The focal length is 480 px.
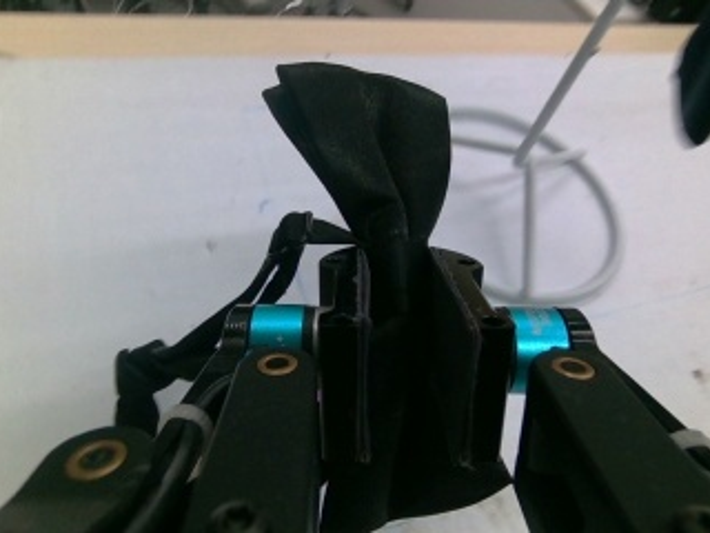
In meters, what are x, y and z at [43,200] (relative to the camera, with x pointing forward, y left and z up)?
(0.197, 0.130, 0.027)

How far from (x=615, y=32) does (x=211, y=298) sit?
1.516 ft

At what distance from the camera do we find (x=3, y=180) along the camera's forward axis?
0.198 meters

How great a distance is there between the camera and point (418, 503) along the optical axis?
0.269 ft

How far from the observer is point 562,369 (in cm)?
6.6

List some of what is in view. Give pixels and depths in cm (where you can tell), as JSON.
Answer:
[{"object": "thin black strap", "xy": [285, 238]}, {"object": "cloth", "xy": [384, 167], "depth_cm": 8.8}]

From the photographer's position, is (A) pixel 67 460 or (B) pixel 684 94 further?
(B) pixel 684 94

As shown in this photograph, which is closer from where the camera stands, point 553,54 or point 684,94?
point 684,94

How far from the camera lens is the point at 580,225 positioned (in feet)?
0.866

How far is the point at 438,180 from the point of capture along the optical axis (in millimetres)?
94

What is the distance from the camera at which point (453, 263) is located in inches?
3.49

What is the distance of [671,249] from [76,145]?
313mm

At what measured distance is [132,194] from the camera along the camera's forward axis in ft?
0.685

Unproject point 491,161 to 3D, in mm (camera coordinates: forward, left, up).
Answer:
(278, -79, 61)

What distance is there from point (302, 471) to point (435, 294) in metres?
0.046

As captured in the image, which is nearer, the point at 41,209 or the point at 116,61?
the point at 41,209

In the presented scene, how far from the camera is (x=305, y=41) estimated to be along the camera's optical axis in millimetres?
333

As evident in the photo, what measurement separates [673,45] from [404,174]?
498 mm
